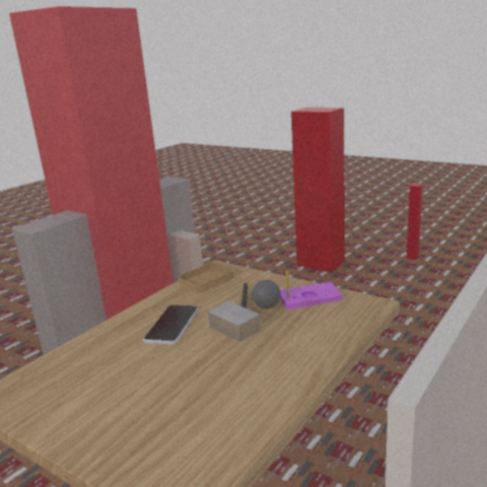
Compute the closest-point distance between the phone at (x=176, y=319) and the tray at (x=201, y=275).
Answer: about 79 millimetres
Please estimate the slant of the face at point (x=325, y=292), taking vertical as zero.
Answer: about 88 degrees
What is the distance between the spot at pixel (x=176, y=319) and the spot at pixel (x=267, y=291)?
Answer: about 211 millimetres
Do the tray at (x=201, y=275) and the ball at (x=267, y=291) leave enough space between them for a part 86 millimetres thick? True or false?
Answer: true
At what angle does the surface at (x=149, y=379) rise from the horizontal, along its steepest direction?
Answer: about 0 degrees
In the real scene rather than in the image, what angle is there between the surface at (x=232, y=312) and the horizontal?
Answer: about 0 degrees
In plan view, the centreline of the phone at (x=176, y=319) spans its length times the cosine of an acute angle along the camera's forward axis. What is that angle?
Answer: about 15 degrees
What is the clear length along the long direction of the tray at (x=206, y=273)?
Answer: about 122 millimetres
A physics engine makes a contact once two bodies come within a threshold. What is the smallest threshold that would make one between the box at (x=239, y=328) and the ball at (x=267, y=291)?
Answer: about 52 millimetres
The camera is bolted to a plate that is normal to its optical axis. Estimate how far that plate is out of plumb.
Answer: about 21 degrees
